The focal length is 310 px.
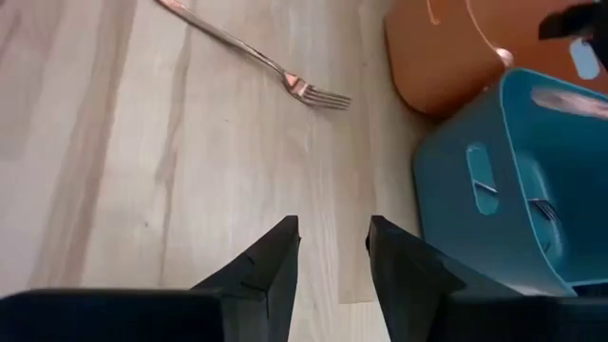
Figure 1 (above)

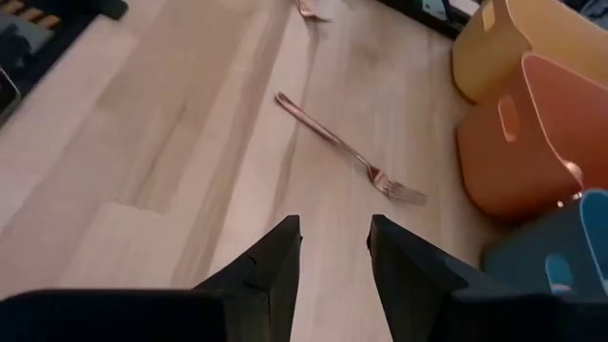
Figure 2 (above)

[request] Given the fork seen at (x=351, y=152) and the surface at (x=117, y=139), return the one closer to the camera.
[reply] surface at (x=117, y=139)
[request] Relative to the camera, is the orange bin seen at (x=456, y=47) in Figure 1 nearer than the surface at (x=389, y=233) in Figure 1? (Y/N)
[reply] N
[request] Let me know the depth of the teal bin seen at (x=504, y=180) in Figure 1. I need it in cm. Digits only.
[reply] 22.3
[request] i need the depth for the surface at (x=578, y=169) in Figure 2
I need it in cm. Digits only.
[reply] 48.9
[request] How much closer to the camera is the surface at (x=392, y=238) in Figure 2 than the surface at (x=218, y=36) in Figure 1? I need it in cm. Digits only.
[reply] 19.9
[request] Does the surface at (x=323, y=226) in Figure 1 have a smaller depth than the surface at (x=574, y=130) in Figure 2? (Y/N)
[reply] Y
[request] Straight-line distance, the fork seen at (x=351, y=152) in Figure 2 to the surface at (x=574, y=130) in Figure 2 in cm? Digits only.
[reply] 36.9
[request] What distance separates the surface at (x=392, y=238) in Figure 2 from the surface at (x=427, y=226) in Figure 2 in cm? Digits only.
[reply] 28.6
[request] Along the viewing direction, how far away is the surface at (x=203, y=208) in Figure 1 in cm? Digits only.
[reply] 23.6
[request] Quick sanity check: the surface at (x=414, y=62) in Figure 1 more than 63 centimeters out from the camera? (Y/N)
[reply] N
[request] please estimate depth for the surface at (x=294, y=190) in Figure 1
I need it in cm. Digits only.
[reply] 27.1
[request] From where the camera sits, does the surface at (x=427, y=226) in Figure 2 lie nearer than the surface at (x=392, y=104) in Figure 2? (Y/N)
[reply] Y
